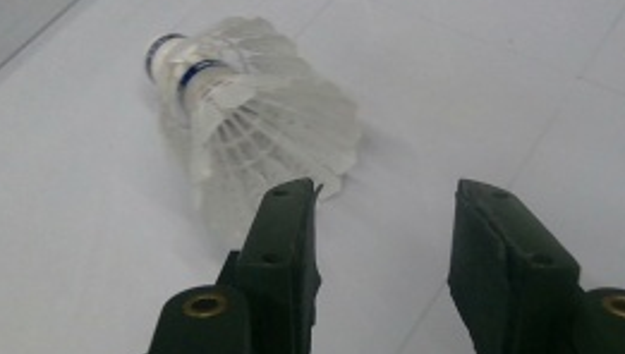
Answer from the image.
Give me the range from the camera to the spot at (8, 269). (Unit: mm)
215 millimetres
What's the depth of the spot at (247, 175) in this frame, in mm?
212 millimetres
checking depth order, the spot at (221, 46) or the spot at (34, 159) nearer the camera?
the spot at (221, 46)
